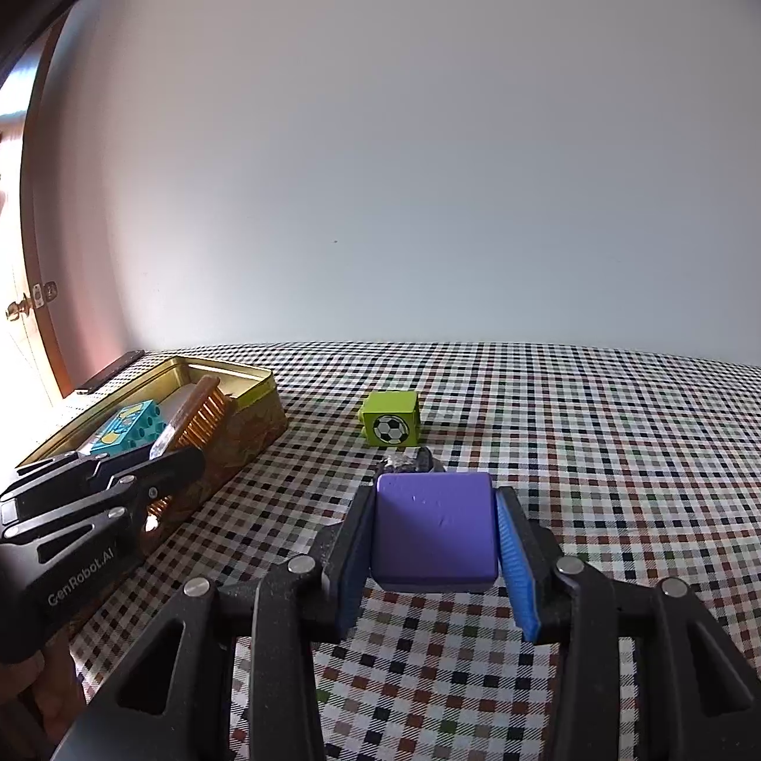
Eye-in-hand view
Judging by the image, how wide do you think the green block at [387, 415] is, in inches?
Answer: 1.8
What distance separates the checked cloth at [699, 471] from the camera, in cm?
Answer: 22.5
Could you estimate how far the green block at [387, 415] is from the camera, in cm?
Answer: 27.2
